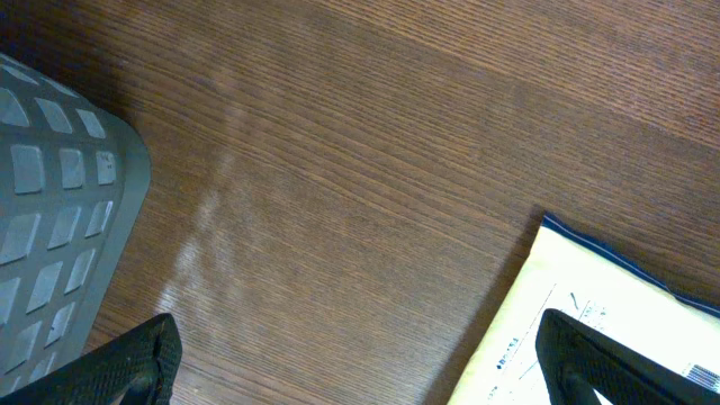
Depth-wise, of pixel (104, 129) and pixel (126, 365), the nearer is pixel (126, 365).
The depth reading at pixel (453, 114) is 222 mm.
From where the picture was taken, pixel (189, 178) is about 248 mm away.
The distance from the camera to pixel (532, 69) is 214 mm.
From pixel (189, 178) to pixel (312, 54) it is 117 mm.
